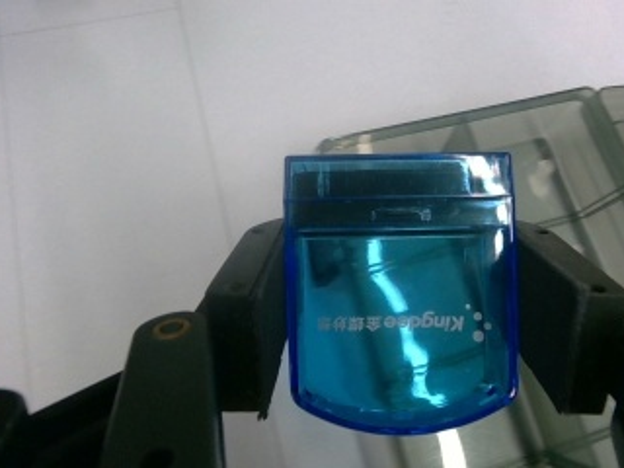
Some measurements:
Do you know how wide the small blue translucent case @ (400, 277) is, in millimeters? 43 mm.
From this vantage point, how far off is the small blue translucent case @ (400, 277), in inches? 3.1 in.
